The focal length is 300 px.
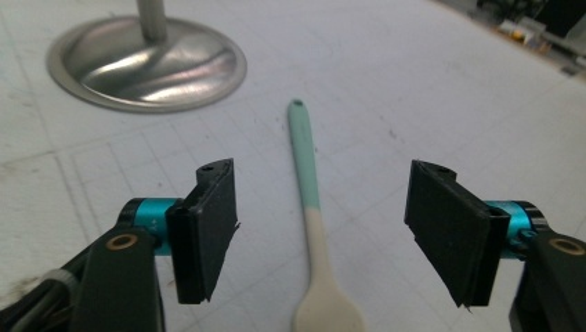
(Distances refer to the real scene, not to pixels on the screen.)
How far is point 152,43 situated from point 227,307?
207mm

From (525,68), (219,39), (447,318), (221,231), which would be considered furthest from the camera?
(525,68)

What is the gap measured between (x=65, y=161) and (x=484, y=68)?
0.450 m

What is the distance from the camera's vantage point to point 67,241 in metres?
0.141

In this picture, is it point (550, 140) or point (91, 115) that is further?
point (550, 140)

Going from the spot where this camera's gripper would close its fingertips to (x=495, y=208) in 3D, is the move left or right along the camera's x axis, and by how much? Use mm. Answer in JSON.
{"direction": "right", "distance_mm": 39}

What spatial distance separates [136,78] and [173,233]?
0.190m

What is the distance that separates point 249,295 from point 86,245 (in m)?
0.081

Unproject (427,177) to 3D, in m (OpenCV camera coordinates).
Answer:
(0.041, 0.004, 0.091)

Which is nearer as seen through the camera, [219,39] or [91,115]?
[91,115]

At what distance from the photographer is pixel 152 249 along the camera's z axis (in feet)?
0.207

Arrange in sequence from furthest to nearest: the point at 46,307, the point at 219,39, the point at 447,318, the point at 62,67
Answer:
1. the point at 219,39
2. the point at 62,67
3. the point at 447,318
4. the point at 46,307

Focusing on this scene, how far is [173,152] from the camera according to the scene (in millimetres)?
189

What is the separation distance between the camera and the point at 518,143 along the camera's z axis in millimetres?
278

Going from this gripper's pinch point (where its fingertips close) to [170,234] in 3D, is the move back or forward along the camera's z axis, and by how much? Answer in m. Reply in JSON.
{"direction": "back", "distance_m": 0.044}

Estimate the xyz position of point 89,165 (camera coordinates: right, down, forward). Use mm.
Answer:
(-117, 0, 171)

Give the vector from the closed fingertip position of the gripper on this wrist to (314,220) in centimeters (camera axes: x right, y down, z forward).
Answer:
(0.3, 2.4, 6.2)

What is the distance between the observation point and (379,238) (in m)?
0.176

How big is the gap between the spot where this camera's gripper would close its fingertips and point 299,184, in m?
0.079

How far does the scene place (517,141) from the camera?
280 mm

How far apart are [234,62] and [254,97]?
48 millimetres

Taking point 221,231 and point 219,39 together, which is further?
point 219,39

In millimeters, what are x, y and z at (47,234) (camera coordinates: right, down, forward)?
(-117, 33, 141)

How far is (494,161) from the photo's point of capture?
9.89 inches

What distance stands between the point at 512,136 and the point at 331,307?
0.256 m

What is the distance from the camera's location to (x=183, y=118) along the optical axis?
0.694 ft

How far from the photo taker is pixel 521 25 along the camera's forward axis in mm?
2529
